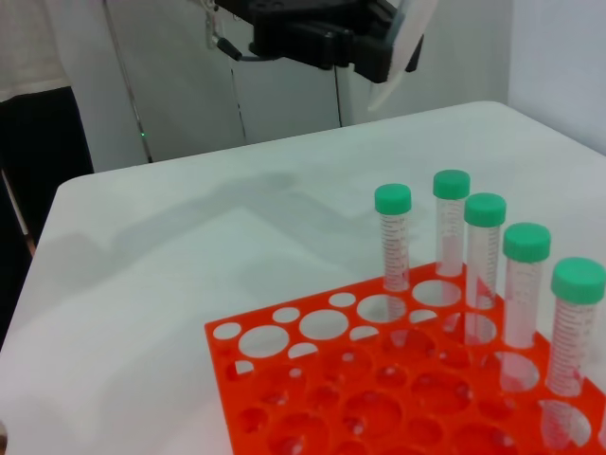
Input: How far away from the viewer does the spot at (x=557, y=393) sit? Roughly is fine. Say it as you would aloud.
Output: twenty-seven centimetres
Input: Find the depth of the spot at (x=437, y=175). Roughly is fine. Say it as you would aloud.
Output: thirty-three centimetres
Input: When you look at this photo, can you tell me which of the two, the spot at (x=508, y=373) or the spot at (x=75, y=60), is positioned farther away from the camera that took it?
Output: the spot at (x=75, y=60)
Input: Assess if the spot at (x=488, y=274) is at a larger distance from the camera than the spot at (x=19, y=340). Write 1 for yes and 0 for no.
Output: 0
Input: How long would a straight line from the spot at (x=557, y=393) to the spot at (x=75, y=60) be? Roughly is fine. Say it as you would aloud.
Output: one hundred sixty-eight centimetres
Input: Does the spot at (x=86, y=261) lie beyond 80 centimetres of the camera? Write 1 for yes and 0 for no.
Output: 0
